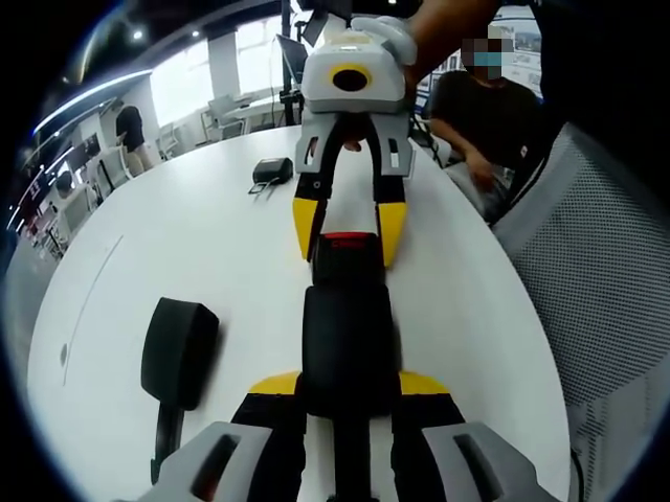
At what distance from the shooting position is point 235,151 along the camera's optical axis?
40.8cm

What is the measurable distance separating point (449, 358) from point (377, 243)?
0.096 meters

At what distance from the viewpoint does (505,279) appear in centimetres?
16.5

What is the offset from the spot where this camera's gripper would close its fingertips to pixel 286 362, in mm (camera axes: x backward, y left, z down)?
(-13, 41, 2)

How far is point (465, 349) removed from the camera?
0.422 feet

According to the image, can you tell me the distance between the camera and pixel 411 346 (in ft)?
0.438

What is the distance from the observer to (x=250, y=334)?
140 millimetres

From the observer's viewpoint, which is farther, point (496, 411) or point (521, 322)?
point (521, 322)

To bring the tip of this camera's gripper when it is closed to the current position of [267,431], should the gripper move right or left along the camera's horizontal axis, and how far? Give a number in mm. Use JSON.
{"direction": "left", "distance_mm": 29}

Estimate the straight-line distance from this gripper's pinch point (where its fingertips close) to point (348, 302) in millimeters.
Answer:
40

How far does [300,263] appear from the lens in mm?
182

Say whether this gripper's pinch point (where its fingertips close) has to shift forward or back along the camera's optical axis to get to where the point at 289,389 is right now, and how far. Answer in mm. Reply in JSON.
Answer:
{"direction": "back", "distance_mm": 31}

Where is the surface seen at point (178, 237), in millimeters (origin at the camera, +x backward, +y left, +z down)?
(-214, 205, -36)

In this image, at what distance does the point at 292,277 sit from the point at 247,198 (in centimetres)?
15.5

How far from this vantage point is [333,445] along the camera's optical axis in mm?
94

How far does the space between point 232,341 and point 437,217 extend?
0.740 feet

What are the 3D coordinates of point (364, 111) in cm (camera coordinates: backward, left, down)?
(-15.2, -1.6, -13.0)

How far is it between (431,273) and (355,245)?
0.229 ft

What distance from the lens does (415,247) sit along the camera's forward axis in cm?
19.2

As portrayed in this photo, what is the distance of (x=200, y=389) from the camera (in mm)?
110

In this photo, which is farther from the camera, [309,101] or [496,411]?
[309,101]

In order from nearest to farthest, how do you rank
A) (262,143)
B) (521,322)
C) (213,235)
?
(521,322) → (213,235) → (262,143)

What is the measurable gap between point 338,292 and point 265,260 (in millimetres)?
94

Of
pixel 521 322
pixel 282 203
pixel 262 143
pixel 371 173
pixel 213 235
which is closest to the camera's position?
pixel 521 322

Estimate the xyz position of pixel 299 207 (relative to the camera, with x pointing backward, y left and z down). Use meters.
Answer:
(-0.165, 0.035, -0.046)

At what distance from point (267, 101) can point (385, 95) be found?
192.4 cm

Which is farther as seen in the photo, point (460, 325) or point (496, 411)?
point (460, 325)
